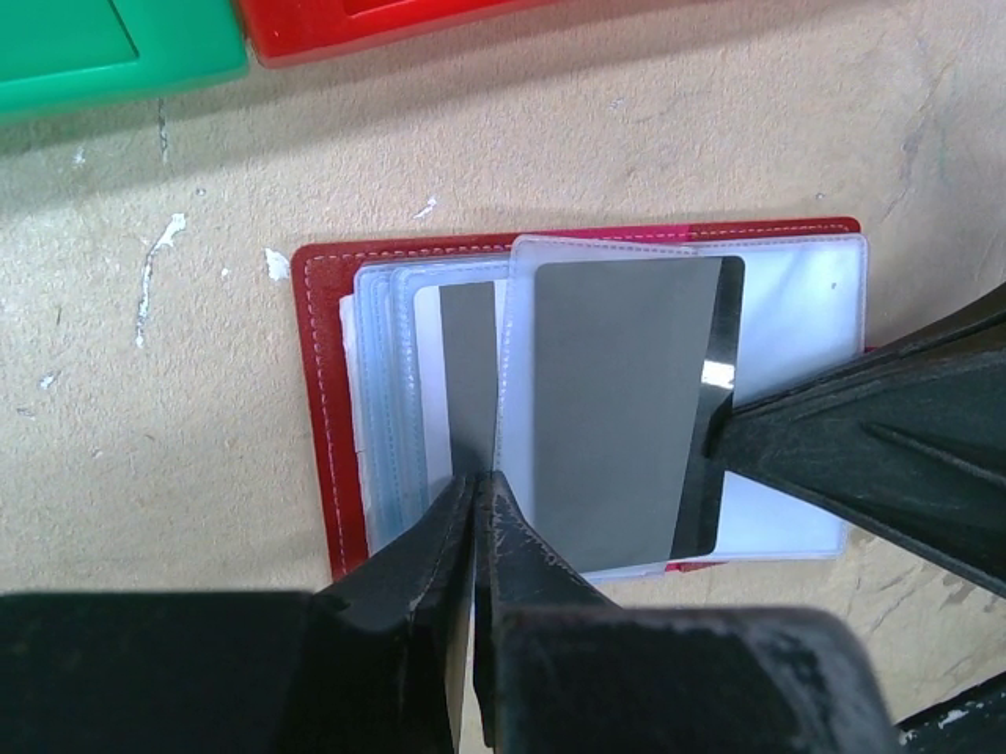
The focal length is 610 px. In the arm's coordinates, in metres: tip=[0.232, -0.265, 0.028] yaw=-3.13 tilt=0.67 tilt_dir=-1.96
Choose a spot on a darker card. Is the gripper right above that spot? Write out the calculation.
Darker card: pixel (467, 362)
Where the gripper would land: (460, 462)
Offset right in the picture ~ -0.002 m
Offset up in the picture ~ 0.030 m
Picture right, in the arm's axes = (cos(yaw), sin(yaw)) = (cos(-3.13), sin(-3.13)) = (-1.000, -0.012)
Picture up, in the arm's axes = (-sin(yaw), cos(yaw)) = (0.012, -1.000)
Move = offset right * picture right + offset up * picture up = -0.002 * (-1.000, -0.012) + 0.030 * (0.012, -1.000) = (0.002, -0.030) m
Target = tip + move = (0.232, -0.265) + (0.002, -0.030) = (0.234, -0.295) m
Distance to move = sqrt(0.002**2 + (-0.030)**2) = 0.030 m
Lined up (within 0.02 m)? 0.030 >= 0.02, so no
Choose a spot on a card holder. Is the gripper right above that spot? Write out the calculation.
Card holder: pixel (323, 409)
Where the gripper would land: (460, 462)
Offset right in the picture ~ -0.034 m
Offset up in the picture ~ 0.018 m
Picture right, in the arm's axes = (cos(yaw), sin(yaw)) = (cos(-3.13), sin(-3.13)) = (-1.000, -0.012)
Picture up, in the arm's axes = (-sin(yaw), cos(yaw)) = (0.012, -1.000)
Move = offset right * picture right + offset up * picture up = -0.034 * (-1.000, -0.012) + 0.018 * (0.012, -1.000) = (0.034, -0.018) m
Target = tip + move = (0.232, -0.265) + (0.034, -0.018) = (0.266, -0.283) m
Distance to move = sqrt(0.034**2 + (-0.018)**2) = 0.038 m
Lined up (within 0.02 m)? 0.038 >= 0.02, so no
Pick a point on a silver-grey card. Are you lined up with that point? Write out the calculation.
Silver-grey card: pixel (613, 409)
Where the gripper would land: (460, 462)
Offset right in the picture ~ 0.037 m
Offset up in the picture ~ 0.016 m
Picture right, in the arm's axes = (cos(yaw), sin(yaw)) = (cos(-3.13), sin(-3.13)) = (-1.000, -0.012)
Picture up, in the arm's axes = (-sin(yaw), cos(yaw)) = (0.012, -1.000)
Move = offset right * picture right + offset up * picture up = 0.037 * (-1.000, -0.012) + 0.016 * (0.012, -1.000) = (-0.037, -0.016) m
Target = tip + move = (0.232, -0.265) + (-0.037, -0.016) = (0.195, -0.281) m
Distance to move = sqrt((-0.037)**2 + (-0.016)**2) = 0.040 m
Lined up (within 0.02 m)? 0.040 >= 0.02, so no
